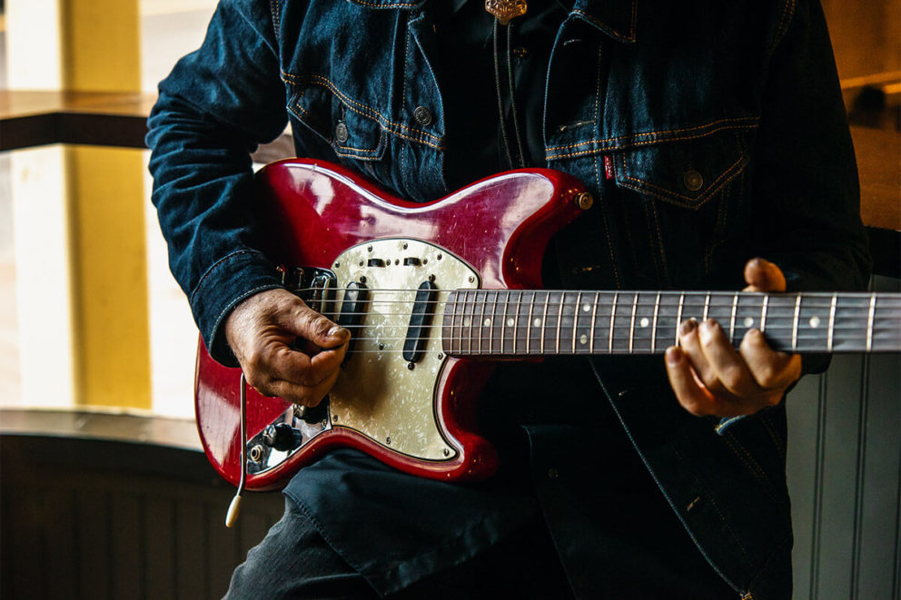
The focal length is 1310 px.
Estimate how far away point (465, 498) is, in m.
1.12
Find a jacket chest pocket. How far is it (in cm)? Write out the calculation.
Location: (681, 203)
Endpoints: (658, 283), (703, 136)
Size in the image = sqrt((703 - 658)^2 + (283 - 136)^2) = 154 px
True size ≈ 13.3 cm
Depth = focal length * true size / size in the image = 1310 * 13.3 / 154 = 113.1 cm
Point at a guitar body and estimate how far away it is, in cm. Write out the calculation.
Location: (378, 364)
Endpoints: (252, 486), (519, 171)
Size in the image = sqrt((519 - 252)^2 + (486 - 171)^2) = 413 px
True size ≈ 37.0 cm
Depth = focal length * true size / size in the image = 1310 * 37.0 / 413 = 117.4 cm
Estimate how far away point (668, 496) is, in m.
1.11
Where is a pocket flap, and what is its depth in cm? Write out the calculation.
Location: (683, 168)
Endpoints: (616, 178), (747, 158)
Size in the image = sqrt((747 - 616)^2 + (178 - 158)^2) = 133 px
True size ≈ 11.3 cm
Depth = focal length * true size / size in the image = 1310 * 11.3 / 133 = 111.3 cm
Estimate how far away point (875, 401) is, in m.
1.34
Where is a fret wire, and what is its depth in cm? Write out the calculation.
Location: (517, 319)
Endpoints: (513, 353), (520, 290)
Size in the image = sqrt((520 - 513)^2 + (353 - 290)^2) = 63 px
True size ≈ 5.3 cm
Depth = focal length * true size / size in the image = 1310 * 5.3 / 63 = 110.2 cm
